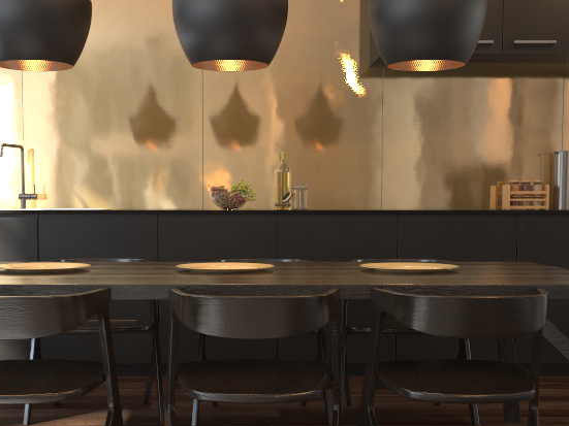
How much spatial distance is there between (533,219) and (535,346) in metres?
2.22

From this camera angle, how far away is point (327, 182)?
551 centimetres

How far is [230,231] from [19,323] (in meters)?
2.41

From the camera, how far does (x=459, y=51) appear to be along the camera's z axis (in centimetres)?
320

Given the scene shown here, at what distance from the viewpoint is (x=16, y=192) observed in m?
5.42

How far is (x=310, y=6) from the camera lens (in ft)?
18.0

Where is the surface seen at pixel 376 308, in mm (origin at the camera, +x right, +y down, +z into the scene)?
(271, 285, 2702)

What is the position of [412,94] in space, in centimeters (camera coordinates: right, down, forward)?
(76, -70, 553)

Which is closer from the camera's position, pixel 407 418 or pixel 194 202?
pixel 407 418

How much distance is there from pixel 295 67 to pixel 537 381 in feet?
10.3

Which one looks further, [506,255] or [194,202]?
[194,202]

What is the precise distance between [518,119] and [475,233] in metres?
1.05

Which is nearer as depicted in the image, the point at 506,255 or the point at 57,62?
the point at 57,62

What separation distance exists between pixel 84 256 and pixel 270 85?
5.14 feet

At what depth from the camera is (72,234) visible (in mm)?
4745

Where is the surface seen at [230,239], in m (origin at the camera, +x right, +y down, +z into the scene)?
(-0.28, 0.14, 4.79)

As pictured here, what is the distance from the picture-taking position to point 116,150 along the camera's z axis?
5450 mm

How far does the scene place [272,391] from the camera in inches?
101

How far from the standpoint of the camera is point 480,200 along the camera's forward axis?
18.2 ft

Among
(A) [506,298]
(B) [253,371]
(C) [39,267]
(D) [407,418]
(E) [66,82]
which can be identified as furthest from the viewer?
(E) [66,82]

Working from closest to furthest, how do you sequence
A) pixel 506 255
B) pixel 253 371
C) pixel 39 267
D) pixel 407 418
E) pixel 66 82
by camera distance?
pixel 253 371 < pixel 39 267 < pixel 407 418 < pixel 506 255 < pixel 66 82

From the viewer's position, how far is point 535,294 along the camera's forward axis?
275 centimetres

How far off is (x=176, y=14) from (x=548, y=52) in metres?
2.61
